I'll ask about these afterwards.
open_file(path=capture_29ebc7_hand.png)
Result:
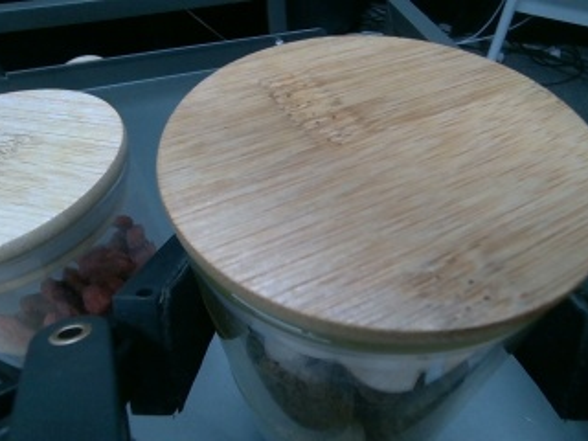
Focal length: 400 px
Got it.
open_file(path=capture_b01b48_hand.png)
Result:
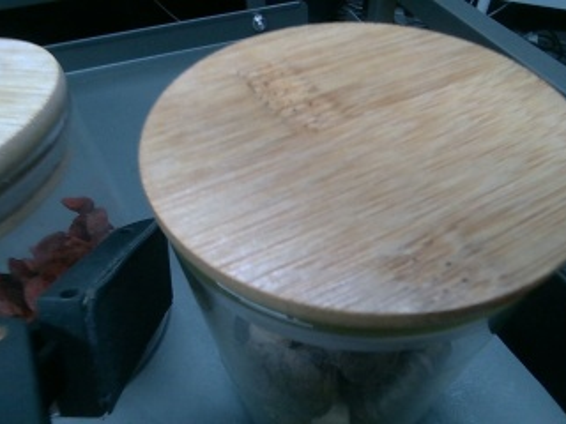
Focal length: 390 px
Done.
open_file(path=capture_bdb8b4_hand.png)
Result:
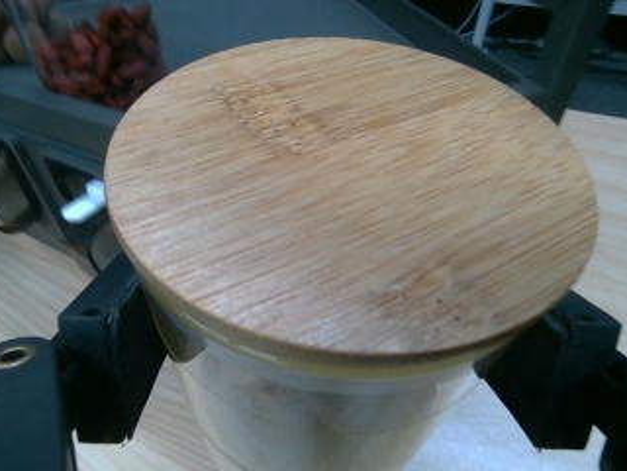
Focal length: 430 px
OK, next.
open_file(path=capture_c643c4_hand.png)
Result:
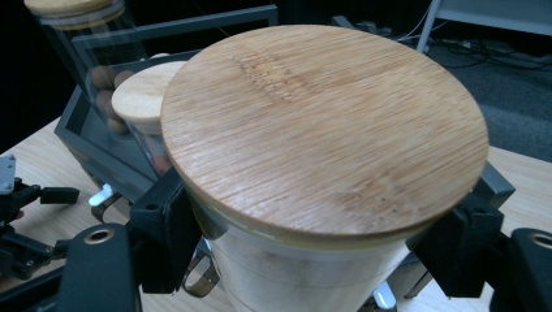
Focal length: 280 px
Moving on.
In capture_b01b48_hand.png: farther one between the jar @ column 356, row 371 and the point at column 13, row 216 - The point at column 13, row 216
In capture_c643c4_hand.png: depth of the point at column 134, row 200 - 236 millimeters
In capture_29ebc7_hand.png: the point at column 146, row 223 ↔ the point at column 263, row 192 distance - 73 millimeters
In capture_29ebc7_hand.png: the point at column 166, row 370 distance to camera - 72 millimeters
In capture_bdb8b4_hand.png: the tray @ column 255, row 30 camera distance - 273 millimeters
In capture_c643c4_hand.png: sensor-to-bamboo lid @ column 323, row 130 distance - 62 millimeters
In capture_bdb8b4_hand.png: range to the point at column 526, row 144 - 74 millimeters
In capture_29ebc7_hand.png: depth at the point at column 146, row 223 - 123 millimeters
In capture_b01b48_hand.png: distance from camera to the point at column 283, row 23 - 267 millimeters
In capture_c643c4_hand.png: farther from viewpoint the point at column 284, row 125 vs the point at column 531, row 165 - The point at column 531, row 165
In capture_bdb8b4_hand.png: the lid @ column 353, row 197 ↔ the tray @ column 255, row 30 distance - 250 millimeters
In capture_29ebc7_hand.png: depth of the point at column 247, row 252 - 54 millimeters
